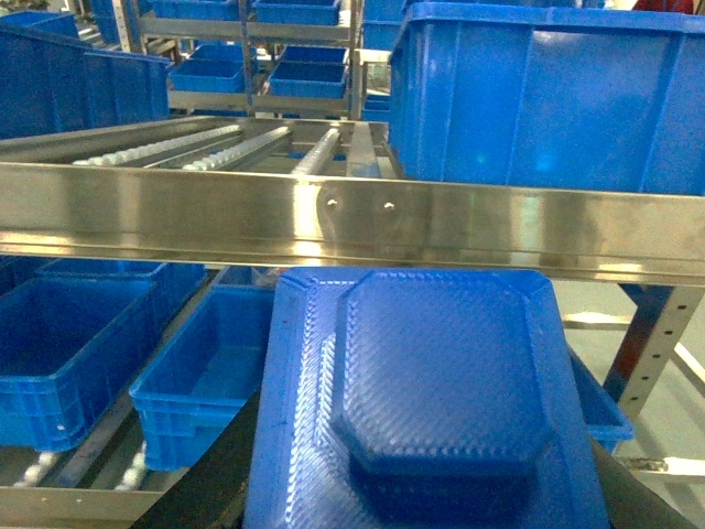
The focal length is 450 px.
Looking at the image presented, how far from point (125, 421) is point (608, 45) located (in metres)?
0.953

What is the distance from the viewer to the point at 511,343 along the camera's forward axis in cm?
6.4

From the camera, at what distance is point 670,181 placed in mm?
448

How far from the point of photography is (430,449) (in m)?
0.059

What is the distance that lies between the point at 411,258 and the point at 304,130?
3.102 feet

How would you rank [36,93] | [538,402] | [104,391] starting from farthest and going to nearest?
[104,391] → [36,93] → [538,402]

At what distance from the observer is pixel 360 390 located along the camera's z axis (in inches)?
2.45

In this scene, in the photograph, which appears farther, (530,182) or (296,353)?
(530,182)

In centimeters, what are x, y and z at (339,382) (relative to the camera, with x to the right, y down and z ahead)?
(-0.3, 1.5, 6.3)

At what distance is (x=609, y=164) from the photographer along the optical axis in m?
0.441

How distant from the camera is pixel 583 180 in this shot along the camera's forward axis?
0.448 meters

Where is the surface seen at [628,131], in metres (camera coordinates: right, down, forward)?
(0.256, -0.140, 0.428)

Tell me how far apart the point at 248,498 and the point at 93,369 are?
0.939 metres

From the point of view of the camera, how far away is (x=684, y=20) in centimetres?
37.9

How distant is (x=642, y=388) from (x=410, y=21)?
75.2 centimetres

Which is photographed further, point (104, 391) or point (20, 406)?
point (104, 391)

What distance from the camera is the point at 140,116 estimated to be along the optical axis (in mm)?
1077

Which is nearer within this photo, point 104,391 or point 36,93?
point 36,93

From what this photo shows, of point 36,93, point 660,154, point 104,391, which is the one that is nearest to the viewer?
point 660,154

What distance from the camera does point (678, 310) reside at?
71.6 cm

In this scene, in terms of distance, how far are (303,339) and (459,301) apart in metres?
0.024

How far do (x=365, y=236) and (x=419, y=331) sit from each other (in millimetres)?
398

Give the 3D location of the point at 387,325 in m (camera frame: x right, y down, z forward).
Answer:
(0.004, 0.007, 0.065)
